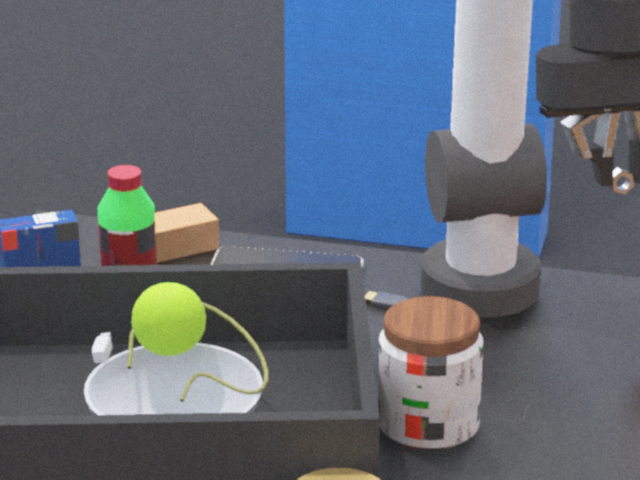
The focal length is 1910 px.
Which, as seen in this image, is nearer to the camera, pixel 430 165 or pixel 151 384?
pixel 151 384

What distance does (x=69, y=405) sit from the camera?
5.246 feet

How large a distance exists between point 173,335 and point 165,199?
6.034 ft

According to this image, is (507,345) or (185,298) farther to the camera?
(507,345)

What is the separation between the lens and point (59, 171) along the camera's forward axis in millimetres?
3490

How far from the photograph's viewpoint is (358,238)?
3228 millimetres

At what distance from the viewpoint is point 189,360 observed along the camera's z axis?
5.266 ft

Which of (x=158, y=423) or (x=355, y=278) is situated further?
(x=355, y=278)

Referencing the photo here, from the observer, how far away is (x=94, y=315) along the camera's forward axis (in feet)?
5.505

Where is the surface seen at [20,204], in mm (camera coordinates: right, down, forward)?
(-529, -63, 3364)

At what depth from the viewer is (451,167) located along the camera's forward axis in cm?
168.4

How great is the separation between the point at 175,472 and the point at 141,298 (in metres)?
0.173

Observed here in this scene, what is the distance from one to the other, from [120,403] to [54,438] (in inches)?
5.43

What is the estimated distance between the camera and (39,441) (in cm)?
144.4

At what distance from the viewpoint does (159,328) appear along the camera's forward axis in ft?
5.100

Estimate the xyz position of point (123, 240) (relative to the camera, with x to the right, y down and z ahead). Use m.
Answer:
(-0.180, 0.000, 1.745)

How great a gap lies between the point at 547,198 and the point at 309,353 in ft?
5.200

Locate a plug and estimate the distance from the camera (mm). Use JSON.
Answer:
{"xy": [102, 348], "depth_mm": 1575}

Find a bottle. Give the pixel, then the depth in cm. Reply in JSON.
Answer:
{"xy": [126, 221], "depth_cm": 173.7}
